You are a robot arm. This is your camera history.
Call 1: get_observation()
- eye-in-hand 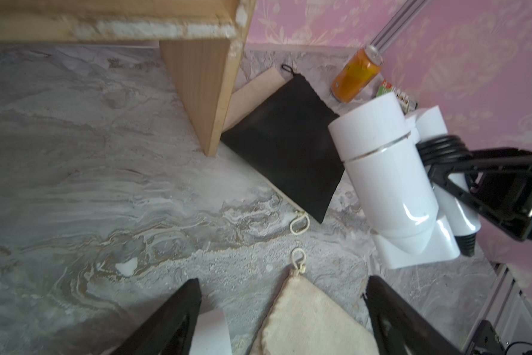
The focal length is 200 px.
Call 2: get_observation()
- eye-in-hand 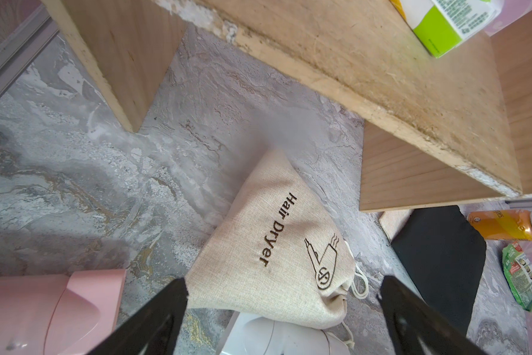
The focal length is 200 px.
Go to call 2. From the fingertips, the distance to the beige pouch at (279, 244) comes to 13 centimetres.
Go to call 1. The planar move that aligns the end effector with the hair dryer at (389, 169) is 9 centimetres to the right and 1 centimetre up.
